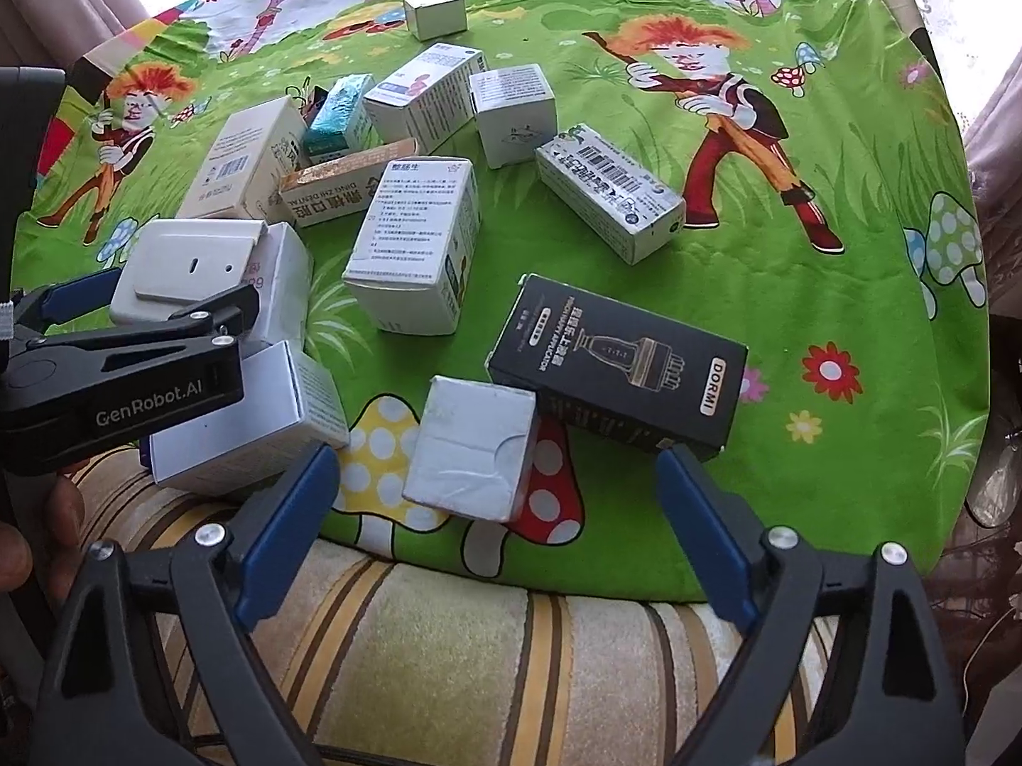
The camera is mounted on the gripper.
Which object lies further away from the lens, the striped cushion seen at (457, 649) or the green cartoon cloth seen at (810, 202)?
a) the striped cushion
b) the green cartoon cloth
Answer: b
Quick one: depth of the black DORMI box seen at (618, 363)?
a) 13.5 cm
b) 110.0 cm
c) 54.7 cm
d) 27.2 cm
Answer: a
need width of the small white box seen at (471, 451)
a) 1.4 cm
b) 3.5 cm
c) 2.2 cm
d) 0.9 cm
Answer: b
Report the point-to-point distance between the striped cushion seen at (457, 649) and the green cartoon cloth seen at (810, 202).
a) 233.0 cm
b) 114.0 cm
c) 27.3 cm
d) 55.8 cm
Answer: c
